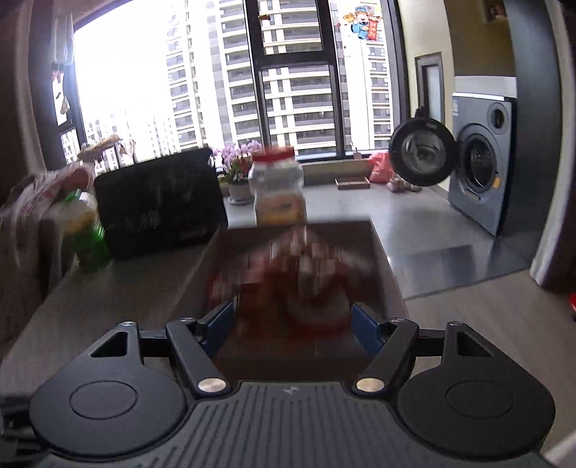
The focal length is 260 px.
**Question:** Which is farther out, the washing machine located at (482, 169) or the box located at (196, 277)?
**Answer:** The washing machine

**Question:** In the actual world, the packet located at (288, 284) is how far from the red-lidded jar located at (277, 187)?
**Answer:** Approximately 19.0 cm

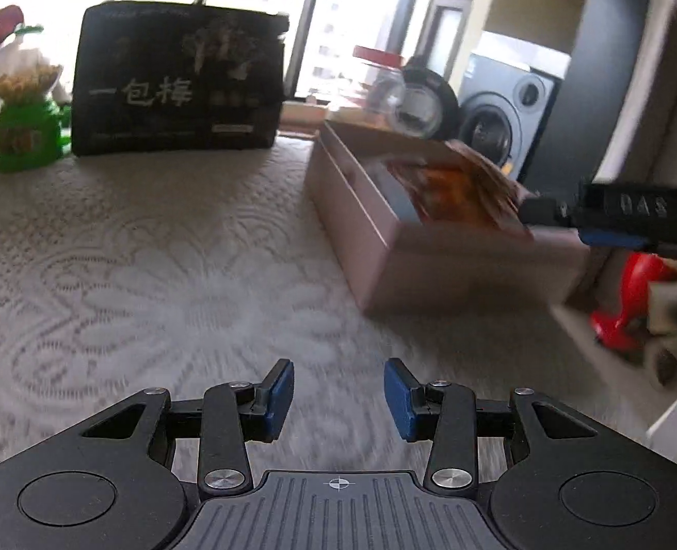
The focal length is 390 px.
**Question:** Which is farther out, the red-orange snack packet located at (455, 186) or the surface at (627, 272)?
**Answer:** The surface at (627, 272)

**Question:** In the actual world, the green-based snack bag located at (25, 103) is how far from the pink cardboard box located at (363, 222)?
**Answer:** Approximately 35.1 cm

